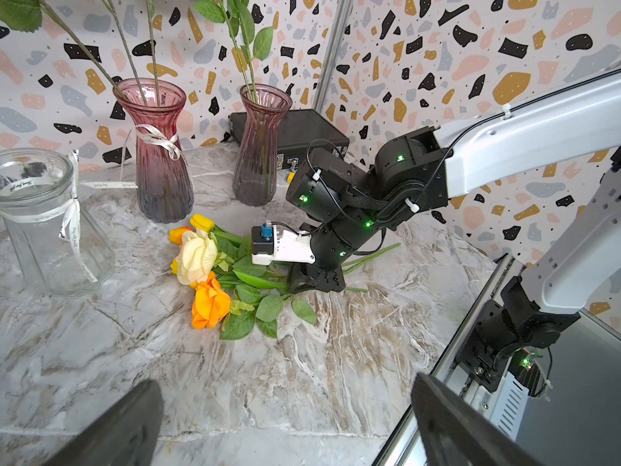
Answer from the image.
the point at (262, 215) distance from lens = 57.9 centimetres.
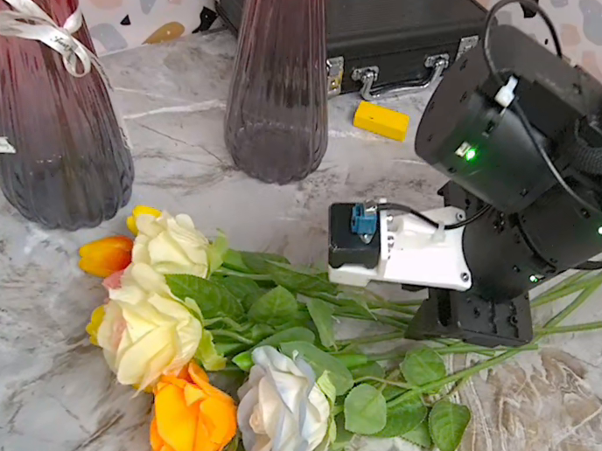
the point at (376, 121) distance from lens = 66.6 centimetres.
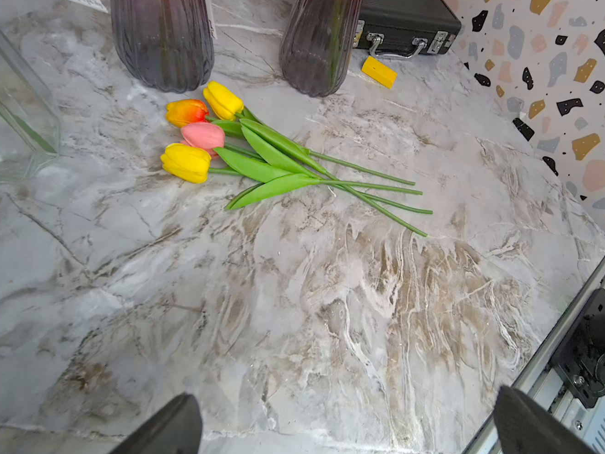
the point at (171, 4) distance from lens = 31.8 centimetres.
